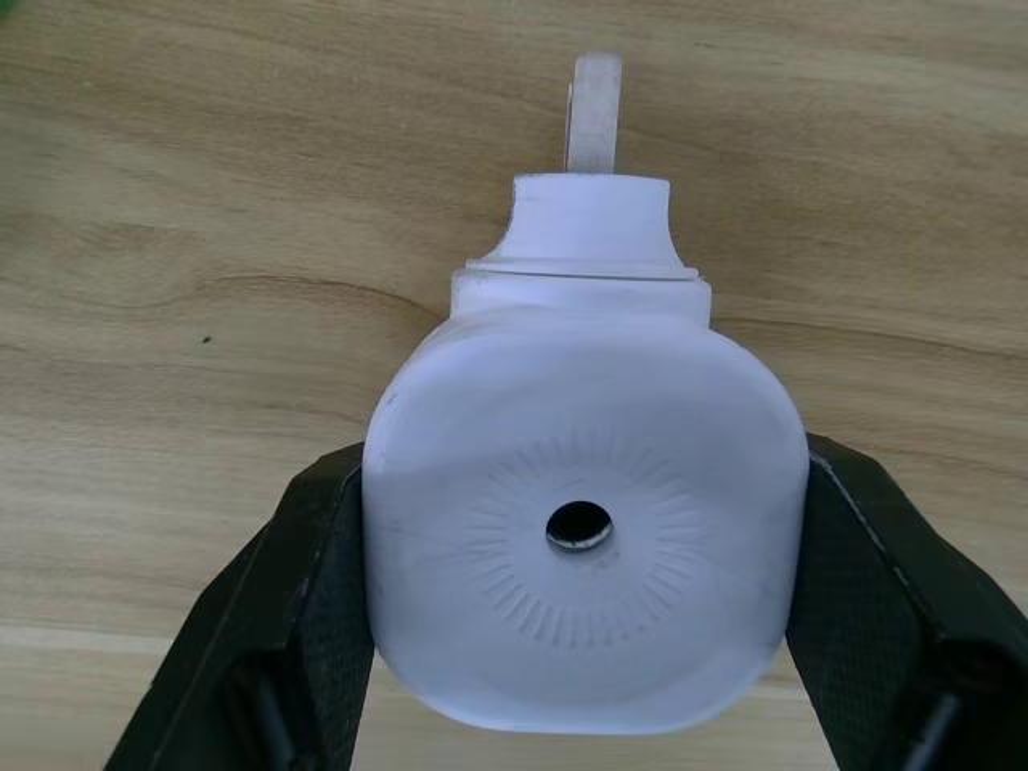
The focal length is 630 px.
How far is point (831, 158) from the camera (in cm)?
10.9
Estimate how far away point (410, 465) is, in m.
0.08
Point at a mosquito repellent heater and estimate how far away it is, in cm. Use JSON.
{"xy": [582, 521], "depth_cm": 8.3}
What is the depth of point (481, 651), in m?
0.08
